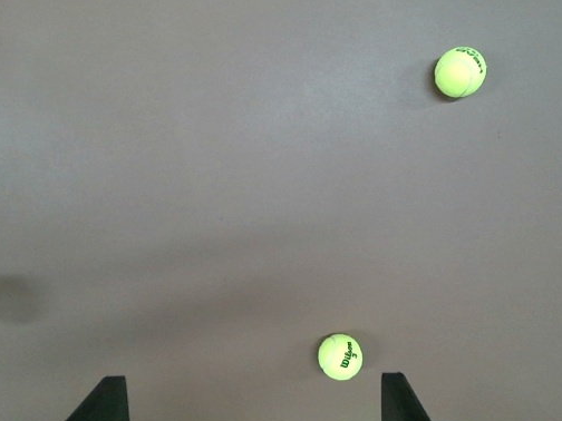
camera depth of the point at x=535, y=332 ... 67.8 centimeters
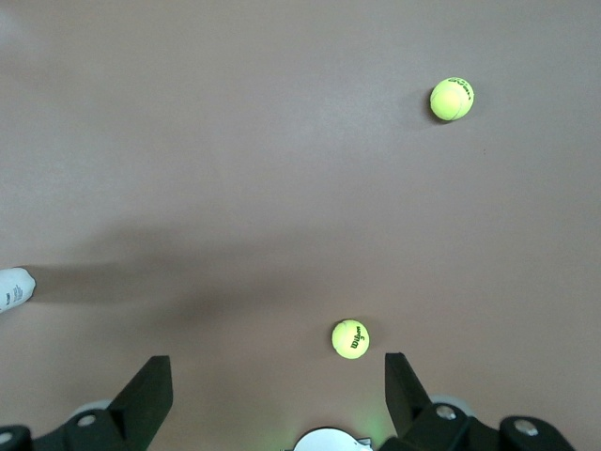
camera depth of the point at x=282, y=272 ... 68.2 centimeters
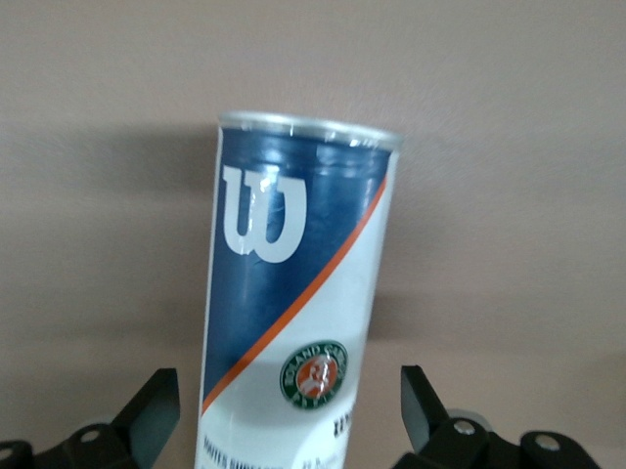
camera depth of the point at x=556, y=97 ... 18.4 centimeters
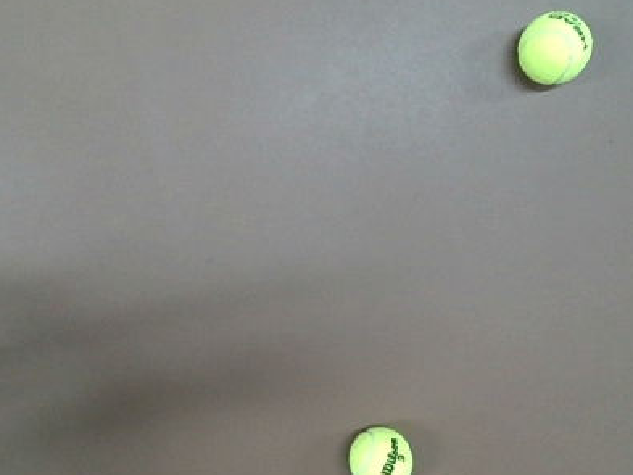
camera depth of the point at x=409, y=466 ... 64.3 centimeters
